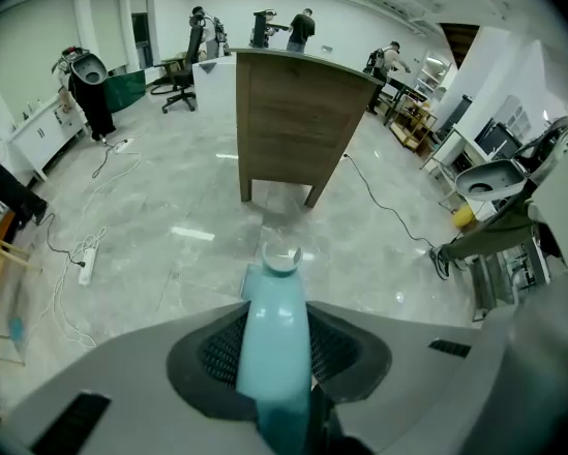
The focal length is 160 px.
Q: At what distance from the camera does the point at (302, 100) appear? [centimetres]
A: 44.8
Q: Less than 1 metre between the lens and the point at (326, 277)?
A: Yes
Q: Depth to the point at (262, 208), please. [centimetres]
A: 91.5
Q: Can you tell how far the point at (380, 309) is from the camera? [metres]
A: 0.735
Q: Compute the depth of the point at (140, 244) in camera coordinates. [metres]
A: 0.657
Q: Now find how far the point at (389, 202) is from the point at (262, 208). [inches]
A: 41.6
